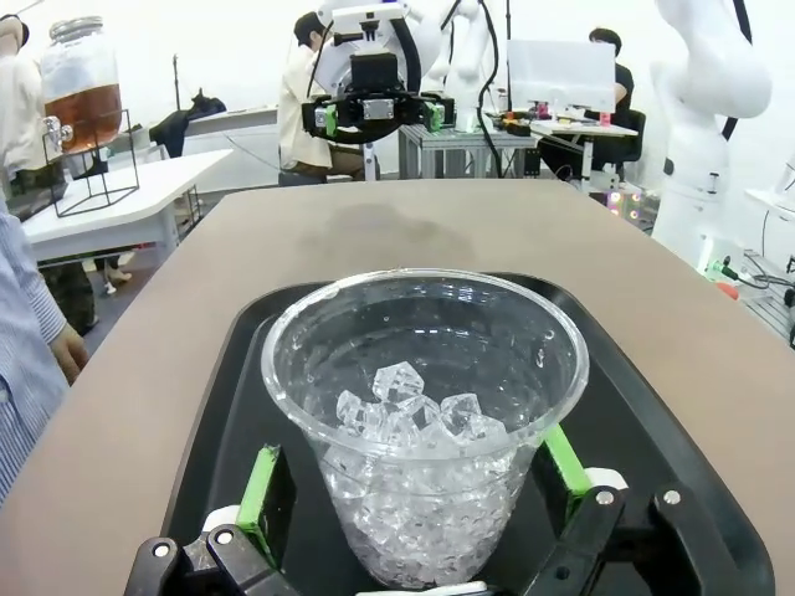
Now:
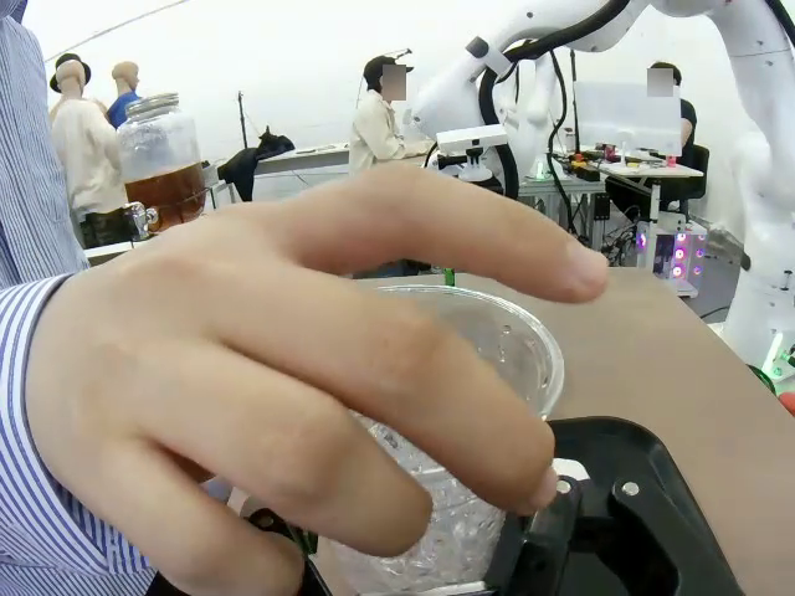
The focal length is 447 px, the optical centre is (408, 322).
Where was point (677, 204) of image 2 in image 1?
[612, 168]
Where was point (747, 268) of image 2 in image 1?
[670, 173]
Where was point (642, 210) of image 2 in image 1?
[574, 169]
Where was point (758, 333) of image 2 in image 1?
[687, 239]
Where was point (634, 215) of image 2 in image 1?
[566, 175]
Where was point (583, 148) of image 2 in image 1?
[515, 109]
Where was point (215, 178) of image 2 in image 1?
[147, 140]
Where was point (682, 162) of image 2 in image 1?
[617, 122]
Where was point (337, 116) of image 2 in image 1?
[270, 78]
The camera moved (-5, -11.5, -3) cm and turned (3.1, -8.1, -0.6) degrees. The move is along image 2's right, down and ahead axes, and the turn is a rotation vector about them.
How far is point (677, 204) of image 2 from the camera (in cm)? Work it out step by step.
Match in image 1: (612, 168)
Lens distortion: too large to triangulate
Depth by eye ≈ 281.6 cm
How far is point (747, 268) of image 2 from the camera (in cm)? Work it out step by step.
Match in image 1: (670, 173)
Lens distortion: too large to triangulate
Depth by eye ≈ 58.8 cm
